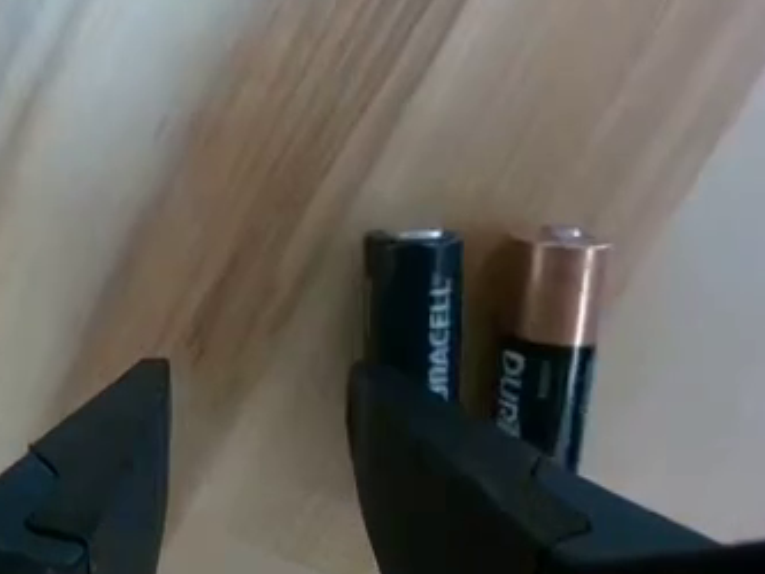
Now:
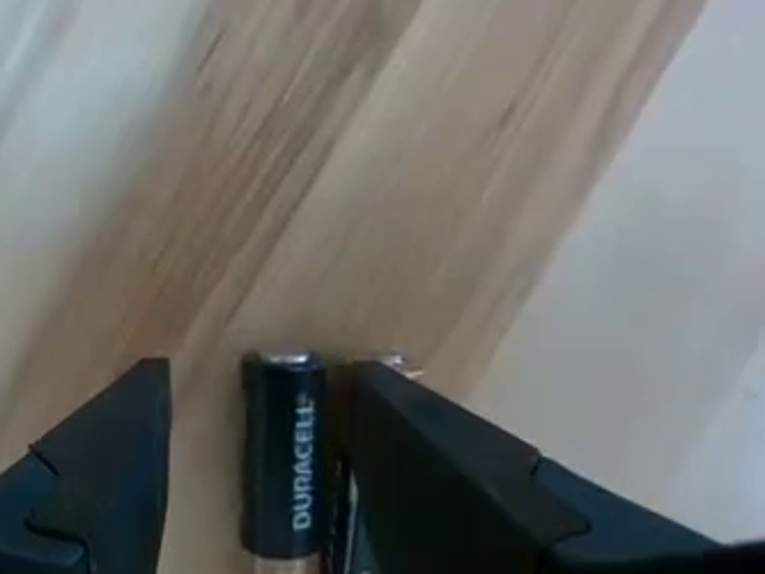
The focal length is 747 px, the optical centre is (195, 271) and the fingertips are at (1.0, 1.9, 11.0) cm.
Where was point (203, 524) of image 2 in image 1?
[322, 400]
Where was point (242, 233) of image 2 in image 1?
[368, 92]
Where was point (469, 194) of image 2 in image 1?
[641, 29]
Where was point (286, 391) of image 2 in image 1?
[417, 268]
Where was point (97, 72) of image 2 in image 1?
out of view
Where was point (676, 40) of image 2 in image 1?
out of view
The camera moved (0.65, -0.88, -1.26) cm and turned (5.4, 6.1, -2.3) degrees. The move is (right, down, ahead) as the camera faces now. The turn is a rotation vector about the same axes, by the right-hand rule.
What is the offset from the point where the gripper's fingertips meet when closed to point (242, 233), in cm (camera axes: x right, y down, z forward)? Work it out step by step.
Same point in image 1: (368, 92)
Lens distortion: small
Without the rotation = (368, 92) rotated by (-5.4, -6.1, 2.3) degrees = (289, 173)
Shift in y = 173 - 233 = -60 px
Pixels from centre = 173 - 271 = -98 px
Depth = (focal length * move down - pixels from centre * move ahead) / shift = (747 * (-0.88) - (-98) * (-1.26)) / (-60) = (-657.36 - 123.48) / (-60) = -780.84 / (-60) = 13.0 cm
Right of the camera = (x - centre x) * depth / focal length = (242 - 195) * 13.0 / 747 = 0.8 cm
Down from the camera = (y - centre y) * depth / focal length = (233 - 271) * 13.0 / 747 = -0.7 cm
From the fingertips = (right, down, depth) - fingertips = (0.8, -0.7, 13.0) - (1.0, 1.9, 11.0) = (-0.2, -2.6, 2.0) cm
Between the fingers? no
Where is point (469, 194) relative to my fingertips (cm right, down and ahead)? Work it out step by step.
Same point in image 1: (641, 29)
Lens distortion: small
Without the rotation = (641, 29) rotated by (-5.4, -6.1, 2.3) degrees = (537, 131)
Shift in x = 537 - 469 = 68 px
Pixels from centre = 537 - 195 = 342 px
Depth = (focal length * move right - pixels from centre * move ahead) / shift = (747 * 0.65 - 342 * (-1.26)) / 68 = (485.55 - (-430.92)) / 68 = 916.47 / 68 = 13.5 cm
Right of the camera = (x - centre x) * depth / focal length = (469 - 195) * 13.5 / 747 = 5.0 cm
Down from the camera = (y - centre y) * depth / focal length = (194 - 271) * 13.5 / 747 = -1.4 cm
From the fingertips = (right, down, depth) - fingertips = (5.0, -1.4, 13.5) - (1.0, 1.9, 11.0) = (4.0, -3.3, 2.5) cm
Between the fingers? no
